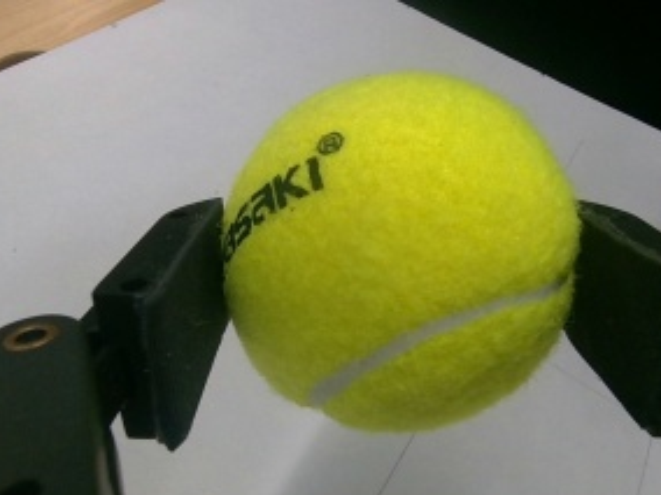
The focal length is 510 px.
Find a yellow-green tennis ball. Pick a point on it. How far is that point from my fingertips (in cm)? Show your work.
Where the fingertips would meet: pixel (383, 257), depth ≈ 10.8 cm
Yellow-green tennis ball: pixel (403, 224), depth ≈ 6.2 cm
Forward = object depth − fingertip depth = 6.2 − 10.8 = -4.6 cm
Right of the fingertips ≈ 0.1 cm
Down from the fingertips ≈ -0.2 cm
Total distance = √(forward² + right² + down²) = √((-4.6)² + 0.1² + (-0.2)²) = 4.6 cm
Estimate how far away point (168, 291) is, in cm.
7.4
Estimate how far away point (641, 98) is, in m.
0.834
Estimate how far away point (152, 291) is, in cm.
7.1
